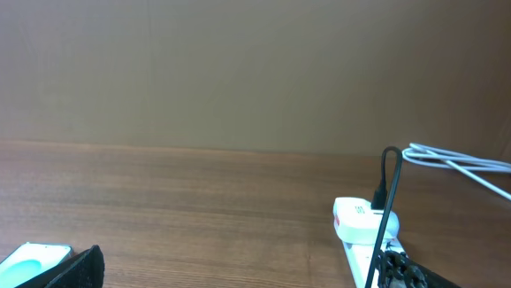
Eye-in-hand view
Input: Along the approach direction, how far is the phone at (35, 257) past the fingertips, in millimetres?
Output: 180
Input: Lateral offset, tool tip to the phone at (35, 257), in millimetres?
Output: 241 to the left
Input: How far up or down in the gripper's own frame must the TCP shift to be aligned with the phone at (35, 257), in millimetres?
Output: 171 down
